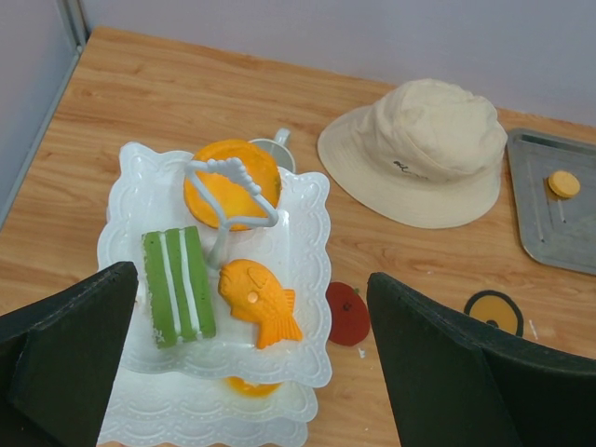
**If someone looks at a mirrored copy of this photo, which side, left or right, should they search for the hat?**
left

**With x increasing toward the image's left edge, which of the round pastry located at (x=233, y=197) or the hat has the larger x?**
the round pastry

